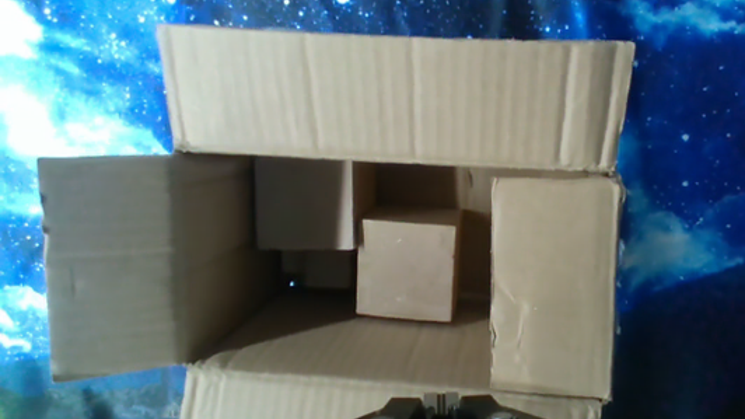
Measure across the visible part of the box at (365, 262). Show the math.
True span ≈ 24.9 cm
Opposite edges: (46, 251), (614, 272)
Apparent span = sqrt((614 - 46)^2 + (272 - 251)^2) = 568 px
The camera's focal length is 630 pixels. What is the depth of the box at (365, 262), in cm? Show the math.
Depth = focal length * true span / apparent span = 630 * 24.9 / 568 = 27.6 cm
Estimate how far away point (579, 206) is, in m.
0.280
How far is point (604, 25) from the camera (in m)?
0.392
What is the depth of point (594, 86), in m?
0.255
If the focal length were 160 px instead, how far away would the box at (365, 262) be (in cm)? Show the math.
Depth = focal length * true span / apparent span = 160 * 24.9 / 568 = 7.0 cm
